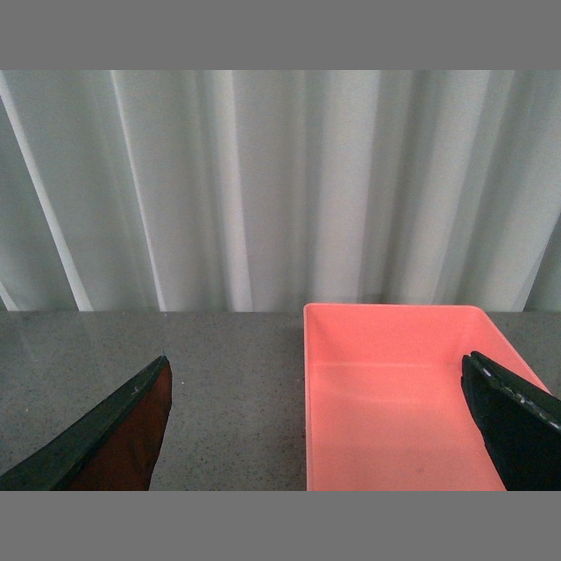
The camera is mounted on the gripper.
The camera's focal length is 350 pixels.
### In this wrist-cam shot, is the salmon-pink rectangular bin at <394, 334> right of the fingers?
Yes

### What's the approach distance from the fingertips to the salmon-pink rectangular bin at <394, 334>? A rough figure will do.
33 cm

